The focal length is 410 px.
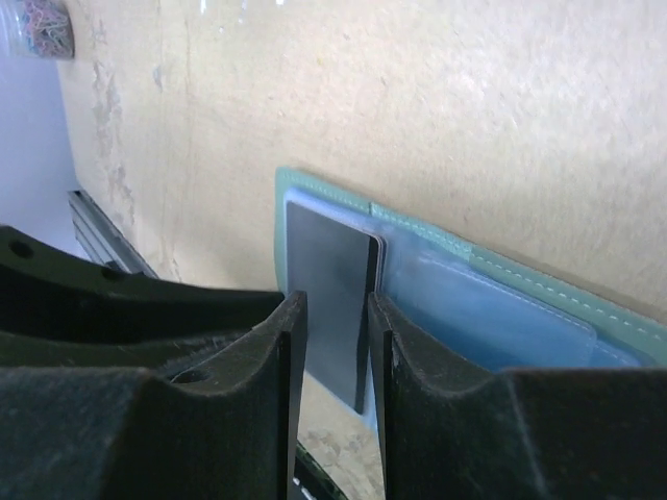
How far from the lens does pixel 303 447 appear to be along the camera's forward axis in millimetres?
243

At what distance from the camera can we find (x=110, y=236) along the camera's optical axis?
0.485 meters

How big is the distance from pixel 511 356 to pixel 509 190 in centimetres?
4.9

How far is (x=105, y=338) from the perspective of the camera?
0.553 feet

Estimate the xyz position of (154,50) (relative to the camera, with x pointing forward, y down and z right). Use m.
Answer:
(0.274, -0.139, -0.126)

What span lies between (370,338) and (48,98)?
23.46 inches

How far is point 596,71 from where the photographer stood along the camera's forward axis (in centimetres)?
9.3

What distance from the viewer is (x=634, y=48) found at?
0.087 meters

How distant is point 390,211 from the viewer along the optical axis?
0.148m

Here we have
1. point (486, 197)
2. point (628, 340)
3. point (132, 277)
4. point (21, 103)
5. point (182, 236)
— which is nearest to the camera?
point (628, 340)

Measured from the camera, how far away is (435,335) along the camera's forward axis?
141 millimetres

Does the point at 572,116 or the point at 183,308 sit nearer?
the point at 572,116

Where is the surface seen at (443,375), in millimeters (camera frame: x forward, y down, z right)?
(74, 22, 19)

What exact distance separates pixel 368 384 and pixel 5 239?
147 mm

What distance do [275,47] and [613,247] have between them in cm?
15.3

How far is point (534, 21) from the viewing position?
0.101m

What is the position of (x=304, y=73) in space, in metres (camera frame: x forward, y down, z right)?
(0.168, -0.075, -0.015)

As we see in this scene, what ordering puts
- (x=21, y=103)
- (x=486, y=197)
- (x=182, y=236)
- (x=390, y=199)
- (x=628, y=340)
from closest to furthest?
(x=628, y=340) → (x=486, y=197) → (x=390, y=199) → (x=182, y=236) → (x=21, y=103)

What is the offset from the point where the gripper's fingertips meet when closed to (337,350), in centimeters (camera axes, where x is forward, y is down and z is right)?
(3.4, 2.7, 0.0)

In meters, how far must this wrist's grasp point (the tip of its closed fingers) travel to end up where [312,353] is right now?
0.061

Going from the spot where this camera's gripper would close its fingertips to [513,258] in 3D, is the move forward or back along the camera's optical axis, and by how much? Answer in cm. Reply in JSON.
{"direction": "back", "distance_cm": 3.1}

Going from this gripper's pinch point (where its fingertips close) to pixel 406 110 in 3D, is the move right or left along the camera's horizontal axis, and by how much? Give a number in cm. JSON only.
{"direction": "right", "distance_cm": 2.3}

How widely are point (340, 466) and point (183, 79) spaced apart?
0.801ft

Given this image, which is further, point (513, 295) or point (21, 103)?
point (21, 103)

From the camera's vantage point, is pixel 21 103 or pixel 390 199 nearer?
pixel 390 199

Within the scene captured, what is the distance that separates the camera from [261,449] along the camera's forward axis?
0.219 feet

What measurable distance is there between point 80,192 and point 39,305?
532mm
